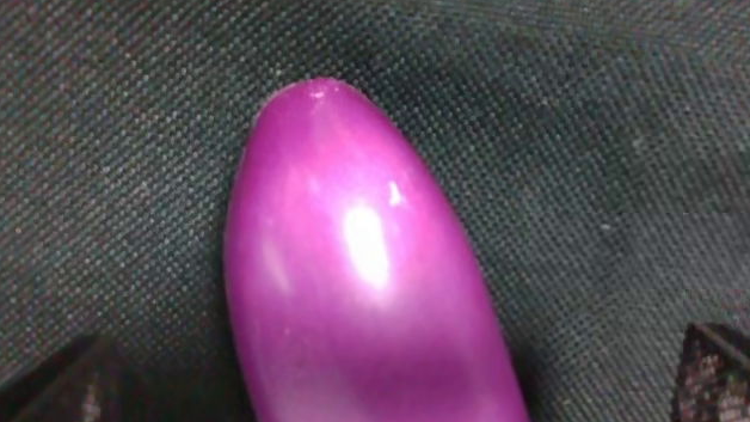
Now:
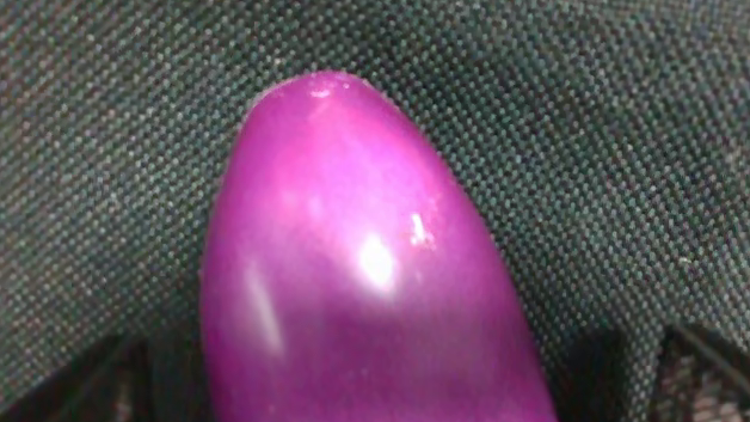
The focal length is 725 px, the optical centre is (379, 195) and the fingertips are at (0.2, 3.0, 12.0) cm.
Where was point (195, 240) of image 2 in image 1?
[210, 220]
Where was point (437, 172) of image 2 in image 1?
[409, 153]
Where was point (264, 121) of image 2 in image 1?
[273, 116]
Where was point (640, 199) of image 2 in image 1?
[568, 178]
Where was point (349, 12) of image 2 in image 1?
[335, 33]
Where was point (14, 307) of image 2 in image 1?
[59, 279]
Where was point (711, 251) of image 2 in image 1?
[625, 219]
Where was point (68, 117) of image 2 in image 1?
[108, 120]
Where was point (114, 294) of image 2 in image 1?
[143, 267]
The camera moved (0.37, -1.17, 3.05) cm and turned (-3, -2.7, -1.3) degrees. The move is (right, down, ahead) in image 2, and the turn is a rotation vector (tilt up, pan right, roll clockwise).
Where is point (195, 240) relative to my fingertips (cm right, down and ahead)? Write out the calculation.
In image 1: (210, 220)
Lens distortion: small
Without the rotation = (210, 220) rotated by (3, 2.7, 1.3) degrees = (246, 179)
Parallax in y = 179 - 240 = -61 px
Pixels from centre = 179 - 195 = -16 px
Depth = (focal length * move down - pixels from centre * move ahead) / parallax = (725 * (-1.17) - (-16) * 3.05) / (-61) = (-848.25 - (-48.8)) / (-61) = -799.45 / (-61) = 13.1 cm
Right of the camera = (x - centre x) * depth / focal length = (195 - 379) * 13.1 / 725 = -3.3 cm
Down from the camera = (y - centre y) * depth / focal length = (240 - 195) * 13.1 / 725 = 0.8 cm
From the fingertips = (right, down, depth) - fingertips = (-3.3, 0.8, 13.1) - (0.2, 3.0, 12.0) = (-3.5, -2.2, 1.1) cm
Would closing now pinch that exact spot? no
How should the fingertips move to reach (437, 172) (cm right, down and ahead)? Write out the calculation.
In image 1: (409, 153)
Lens distortion: small
Without the rotation = (409, 153) rotated by (3, 2.7, 1.3) degrees = (445, 116)
Parallax in y = 116 - 172 = -56 px
Pixels from centre = 116 - 195 = -79 px
Depth = (focal length * move down - pixels from centre * move ahead) / parallax = (725 * (-1.17) - (-79) * 3.05) / (-56) = (-848.25 - (-240.95)) / (-56) = -607.3 / (-56) = 10.8 cm
Right of the camera = (x - centre x) * depth / focal length = (437 - 379) * 10.8 / 725 = 0.9 cm
Down from the camera = (y - centre y) * depth / focal length = (172 - 195) * 10.8 / 725 = -0.3 cm
From the fingertips = (right, down, depth) - fingertips = (0.9, -0.3, 10.8) - (0.2, 3.0, 12.0) = (0.7, -3.3, -1.2) cm
Would closing now pinch that exact spot? no
